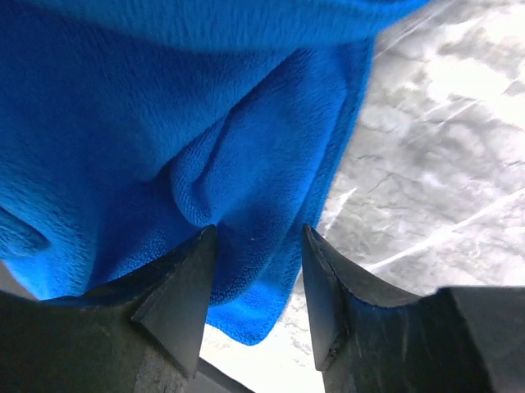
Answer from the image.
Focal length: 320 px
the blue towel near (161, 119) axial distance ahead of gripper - 0.9 cm.
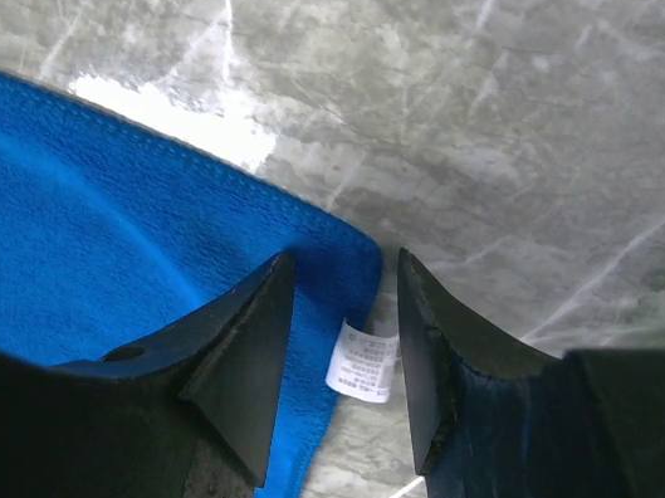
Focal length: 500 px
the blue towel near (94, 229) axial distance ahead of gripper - 1.0 cm.
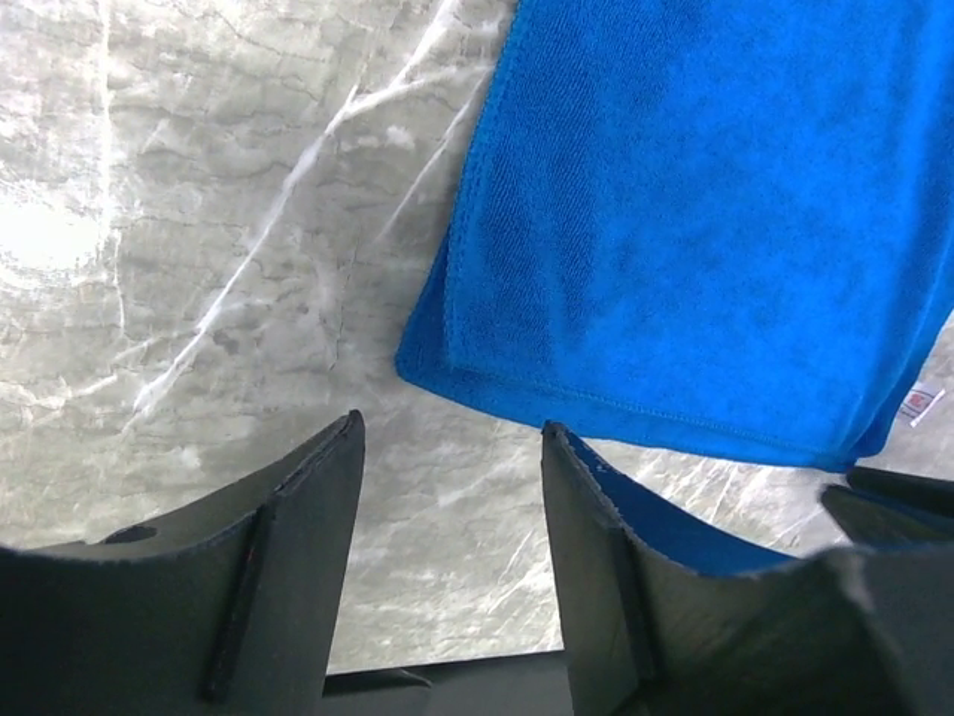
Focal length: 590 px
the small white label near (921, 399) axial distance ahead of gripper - 13.3 cm.
